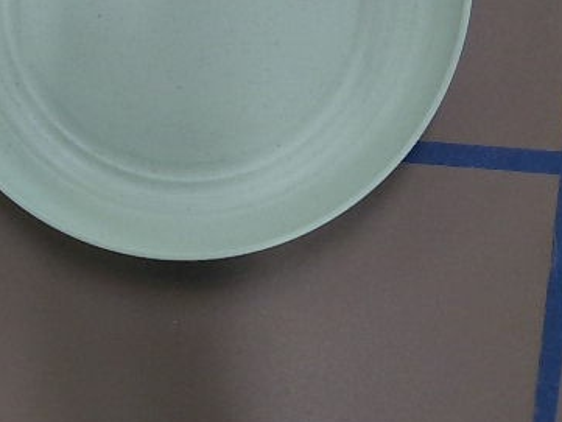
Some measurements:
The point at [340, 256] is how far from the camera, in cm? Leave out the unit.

32.8

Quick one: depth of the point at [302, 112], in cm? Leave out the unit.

31.6

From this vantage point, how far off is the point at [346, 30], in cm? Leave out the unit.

31.4

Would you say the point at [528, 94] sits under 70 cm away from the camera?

Yes.

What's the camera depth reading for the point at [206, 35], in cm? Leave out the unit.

31.2

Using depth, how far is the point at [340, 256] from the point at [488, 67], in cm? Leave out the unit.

10.4

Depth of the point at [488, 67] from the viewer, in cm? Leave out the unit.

32.4

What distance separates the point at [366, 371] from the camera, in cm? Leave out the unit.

33.3

